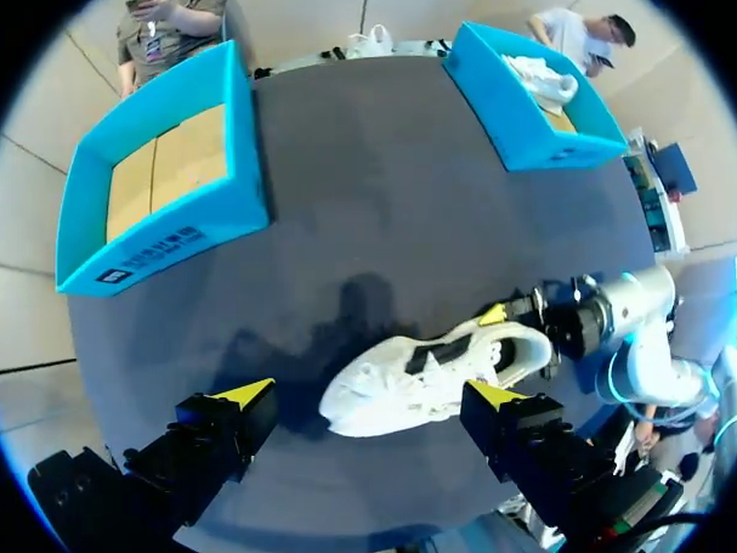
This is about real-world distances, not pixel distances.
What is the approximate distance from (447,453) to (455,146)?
0.510 meters

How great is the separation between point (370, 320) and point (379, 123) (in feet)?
1.037

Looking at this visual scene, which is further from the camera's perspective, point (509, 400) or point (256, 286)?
point (256, 286)

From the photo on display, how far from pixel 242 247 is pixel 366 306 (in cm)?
19.4

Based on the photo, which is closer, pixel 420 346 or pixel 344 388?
pixel 344 388

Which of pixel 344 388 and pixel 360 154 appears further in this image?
pixel 360 154

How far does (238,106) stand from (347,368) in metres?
0.364

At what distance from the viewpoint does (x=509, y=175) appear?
1.278ft

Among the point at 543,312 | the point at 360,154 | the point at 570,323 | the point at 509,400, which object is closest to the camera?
the point at 509,400

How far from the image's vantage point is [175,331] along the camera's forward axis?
30.7 centimetres

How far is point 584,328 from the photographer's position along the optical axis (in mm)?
218

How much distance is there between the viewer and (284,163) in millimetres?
350

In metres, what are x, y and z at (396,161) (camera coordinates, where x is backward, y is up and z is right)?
(-0.368, 0.179, 0.043)

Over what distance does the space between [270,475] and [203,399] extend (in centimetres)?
36.8

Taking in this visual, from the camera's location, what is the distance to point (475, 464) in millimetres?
325

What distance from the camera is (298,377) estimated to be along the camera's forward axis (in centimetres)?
32.0

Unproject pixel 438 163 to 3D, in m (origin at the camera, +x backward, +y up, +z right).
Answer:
(-0.376, 0.183, 0.113)

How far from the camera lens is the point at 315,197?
0.349m

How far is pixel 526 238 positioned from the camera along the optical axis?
378 mm

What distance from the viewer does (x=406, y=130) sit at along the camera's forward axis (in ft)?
1.237

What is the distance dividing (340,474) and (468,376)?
25.3 cm

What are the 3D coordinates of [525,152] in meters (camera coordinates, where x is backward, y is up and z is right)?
(-0.326, 0.205, 0.253)

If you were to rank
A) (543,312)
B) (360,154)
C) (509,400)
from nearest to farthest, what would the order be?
(509,400) → (543,312) → (360,154)
